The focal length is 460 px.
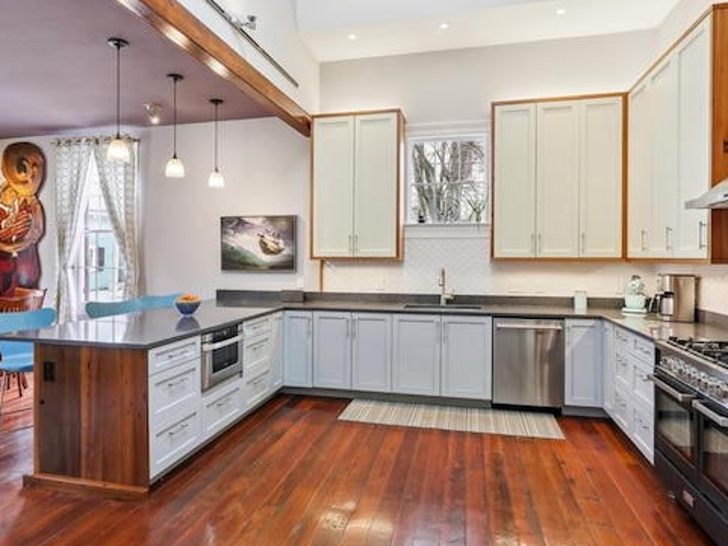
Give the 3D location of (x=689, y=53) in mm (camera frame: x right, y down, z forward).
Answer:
(2162, -1461, 3020)

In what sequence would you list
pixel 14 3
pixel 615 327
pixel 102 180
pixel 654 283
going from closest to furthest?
pixel 14 3 → pixel 615 327 → pixel 654 283 → pixel 102 180

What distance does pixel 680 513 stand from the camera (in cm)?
257

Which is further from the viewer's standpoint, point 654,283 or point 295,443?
point 654,283

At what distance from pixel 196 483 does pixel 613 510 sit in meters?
2.44

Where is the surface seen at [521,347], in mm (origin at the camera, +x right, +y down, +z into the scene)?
(1385, 649, 4074)

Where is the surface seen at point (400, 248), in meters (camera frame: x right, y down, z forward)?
(0.36, -0.25, 4.60)

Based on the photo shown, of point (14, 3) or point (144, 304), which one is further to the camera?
point (144, 304)

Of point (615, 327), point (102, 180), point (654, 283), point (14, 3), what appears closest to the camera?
point (14, 3)

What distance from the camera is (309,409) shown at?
4.26 metres

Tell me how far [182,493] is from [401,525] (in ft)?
4.28

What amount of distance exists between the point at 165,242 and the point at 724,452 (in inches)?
213

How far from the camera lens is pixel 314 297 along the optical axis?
505 cm

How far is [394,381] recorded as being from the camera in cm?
436

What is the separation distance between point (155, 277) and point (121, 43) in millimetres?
3016

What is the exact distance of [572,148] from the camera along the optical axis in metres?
4.19

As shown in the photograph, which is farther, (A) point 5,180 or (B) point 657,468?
(A) point 5,180

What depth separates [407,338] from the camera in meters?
4.31

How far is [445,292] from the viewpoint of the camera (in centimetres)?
476

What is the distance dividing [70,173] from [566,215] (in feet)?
19.2

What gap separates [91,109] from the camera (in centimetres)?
480

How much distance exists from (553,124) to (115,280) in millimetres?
5335

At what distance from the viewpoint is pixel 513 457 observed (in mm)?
3263
